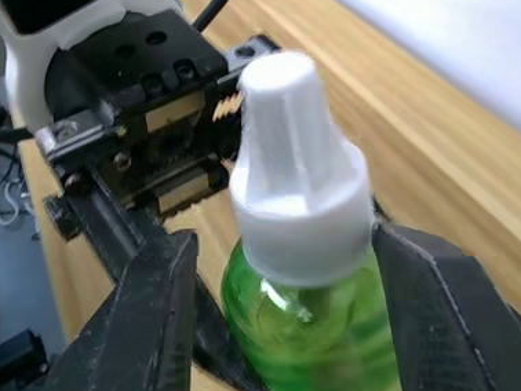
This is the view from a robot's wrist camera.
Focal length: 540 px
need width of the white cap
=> About 0.023 m
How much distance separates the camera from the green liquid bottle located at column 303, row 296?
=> About 0.102 m
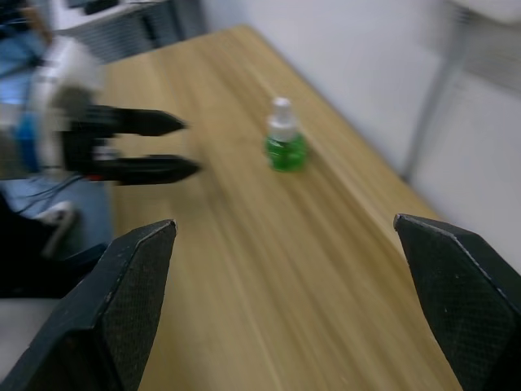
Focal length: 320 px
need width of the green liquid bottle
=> About 0.033 m
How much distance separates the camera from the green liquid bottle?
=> About 0.323 m
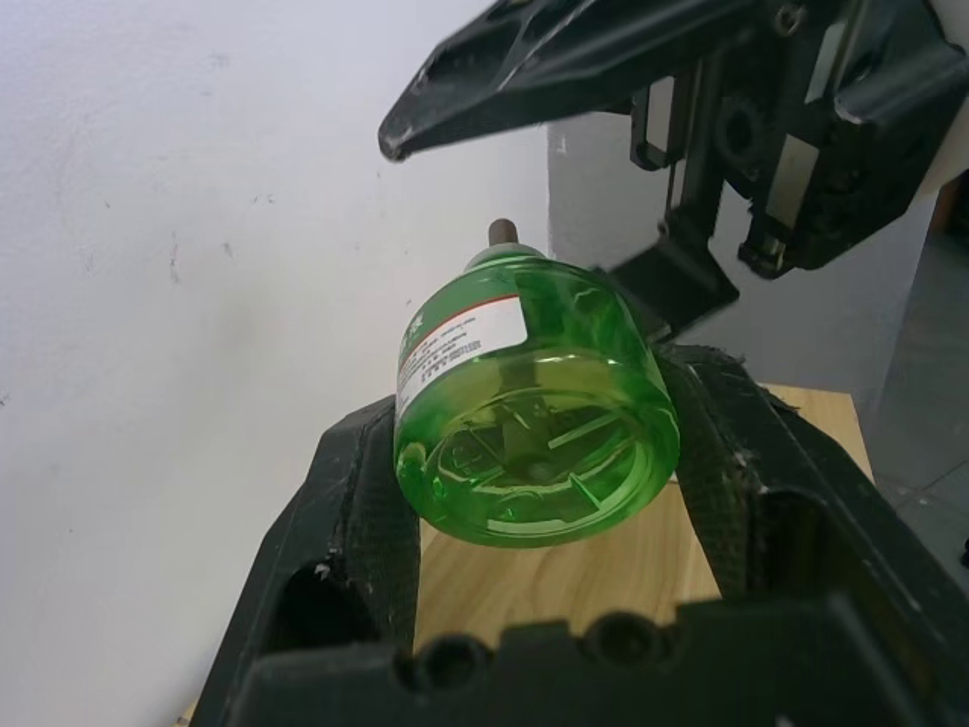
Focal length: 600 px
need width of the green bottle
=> About 0.038 m
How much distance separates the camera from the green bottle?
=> About 0.084 m
